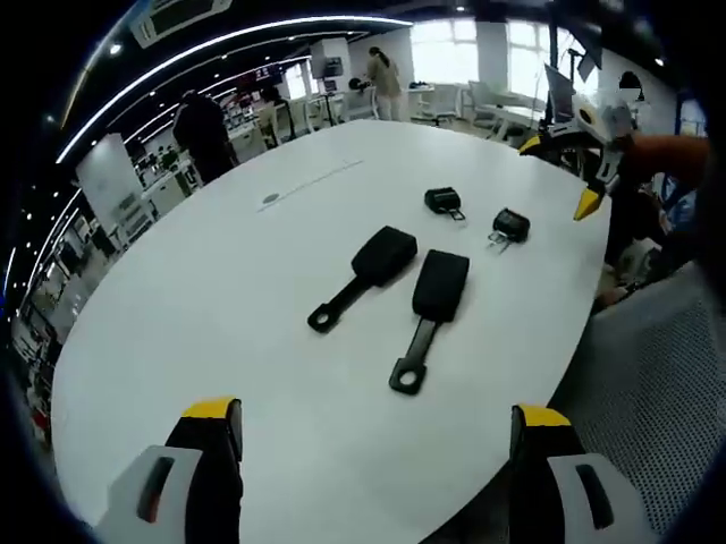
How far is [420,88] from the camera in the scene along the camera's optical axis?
2585 mm

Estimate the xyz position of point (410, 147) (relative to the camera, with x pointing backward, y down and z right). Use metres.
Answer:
(-0.538, -0.367, 0.093)

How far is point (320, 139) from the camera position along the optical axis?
724 mm

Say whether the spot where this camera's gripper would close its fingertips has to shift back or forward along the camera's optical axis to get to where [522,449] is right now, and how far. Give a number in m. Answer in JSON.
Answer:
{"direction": "back", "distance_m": 0.051}

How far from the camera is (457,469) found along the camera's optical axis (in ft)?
0.464

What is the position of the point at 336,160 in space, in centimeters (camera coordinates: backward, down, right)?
(-54.1, -32.9, -9.5)

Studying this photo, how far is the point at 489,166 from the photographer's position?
1.426ft

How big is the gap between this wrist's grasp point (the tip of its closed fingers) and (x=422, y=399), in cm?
8.6

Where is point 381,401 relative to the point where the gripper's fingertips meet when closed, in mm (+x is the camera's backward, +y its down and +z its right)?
(-73, 36, 3)

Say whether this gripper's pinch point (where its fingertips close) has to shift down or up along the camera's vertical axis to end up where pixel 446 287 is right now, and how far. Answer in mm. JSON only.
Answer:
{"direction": "up", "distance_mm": 61}

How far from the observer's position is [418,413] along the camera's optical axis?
0.178 meters

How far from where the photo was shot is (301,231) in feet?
1.176

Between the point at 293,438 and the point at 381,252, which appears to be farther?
the point at 381,252

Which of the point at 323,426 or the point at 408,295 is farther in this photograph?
the point at 408,295

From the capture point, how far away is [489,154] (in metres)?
0.480

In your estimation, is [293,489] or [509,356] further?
[509,356]

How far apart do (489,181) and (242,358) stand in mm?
491

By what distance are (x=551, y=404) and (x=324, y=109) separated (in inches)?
144.69

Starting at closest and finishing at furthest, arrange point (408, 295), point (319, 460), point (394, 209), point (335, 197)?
point (319, 460), point (408, 295), point (394, 209), point (335, 197)

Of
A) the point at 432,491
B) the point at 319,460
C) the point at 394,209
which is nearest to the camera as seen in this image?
the point at 432,491

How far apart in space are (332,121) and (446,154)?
9.741 ft

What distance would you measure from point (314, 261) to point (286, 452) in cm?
23.1

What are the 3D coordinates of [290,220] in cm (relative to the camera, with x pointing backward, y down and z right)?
(-38.6, -12.1, -14.3)

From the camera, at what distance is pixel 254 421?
0.186 m

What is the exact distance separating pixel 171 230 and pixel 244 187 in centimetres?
27.1

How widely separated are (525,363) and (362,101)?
361.1 centimetres

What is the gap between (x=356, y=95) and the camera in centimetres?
249.5
